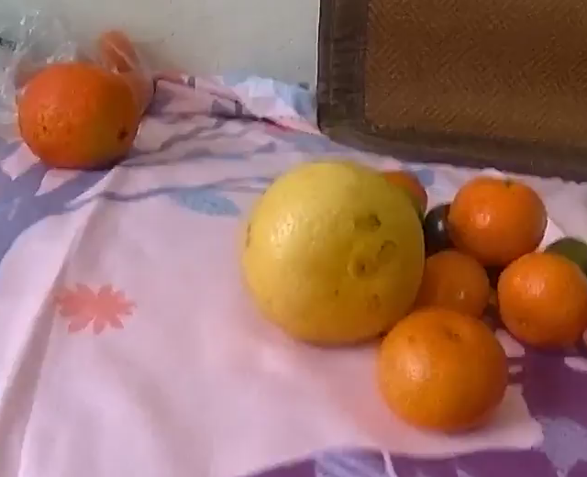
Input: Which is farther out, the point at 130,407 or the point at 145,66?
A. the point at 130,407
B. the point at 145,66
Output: B
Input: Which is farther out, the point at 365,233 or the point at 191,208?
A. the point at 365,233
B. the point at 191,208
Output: B
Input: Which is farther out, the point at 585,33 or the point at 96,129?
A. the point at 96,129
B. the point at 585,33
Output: B
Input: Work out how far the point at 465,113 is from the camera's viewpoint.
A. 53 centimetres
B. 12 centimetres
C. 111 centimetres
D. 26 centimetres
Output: A
